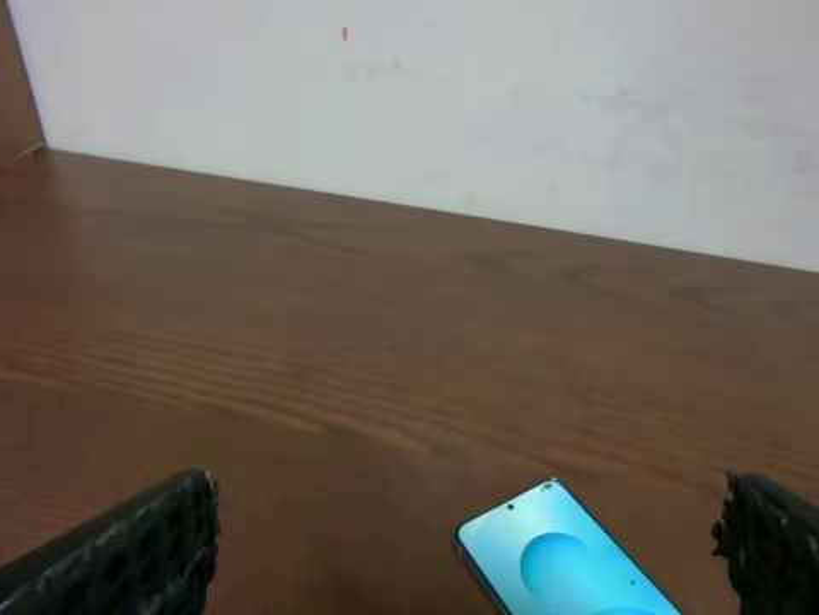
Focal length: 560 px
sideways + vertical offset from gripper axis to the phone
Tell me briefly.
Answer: About 0.039 metres right and 0.150 metres down.
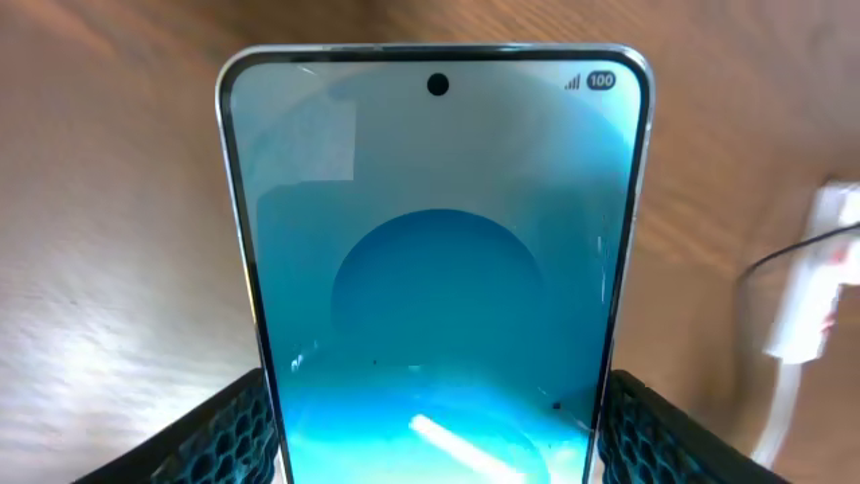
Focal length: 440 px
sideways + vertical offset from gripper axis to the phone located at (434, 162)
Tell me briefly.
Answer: About 0.001 metres right and 0.052 metres up.
